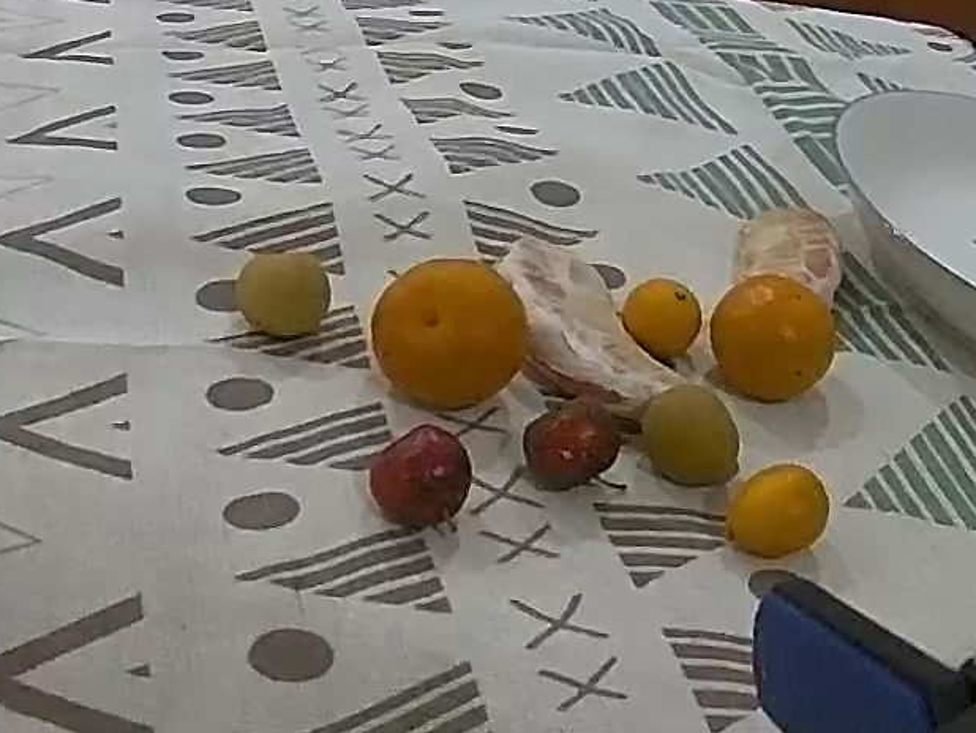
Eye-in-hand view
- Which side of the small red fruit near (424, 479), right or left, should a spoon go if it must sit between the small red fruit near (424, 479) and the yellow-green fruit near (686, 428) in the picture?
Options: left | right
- right
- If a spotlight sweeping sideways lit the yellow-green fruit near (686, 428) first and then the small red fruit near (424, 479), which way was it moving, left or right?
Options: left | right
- left
